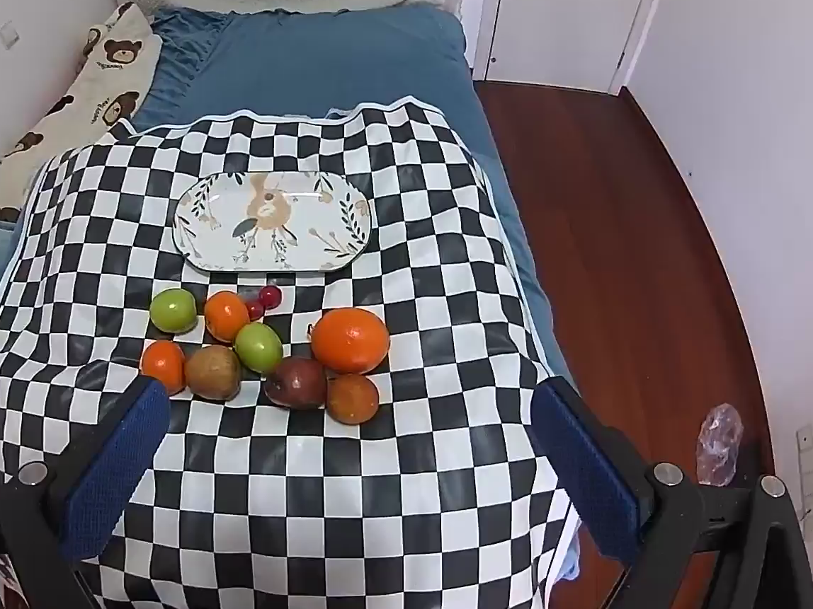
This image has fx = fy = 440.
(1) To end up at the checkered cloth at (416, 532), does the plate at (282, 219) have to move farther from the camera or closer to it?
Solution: closer
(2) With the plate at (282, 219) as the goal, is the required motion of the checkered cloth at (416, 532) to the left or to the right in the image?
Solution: left
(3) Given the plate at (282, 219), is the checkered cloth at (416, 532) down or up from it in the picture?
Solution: down
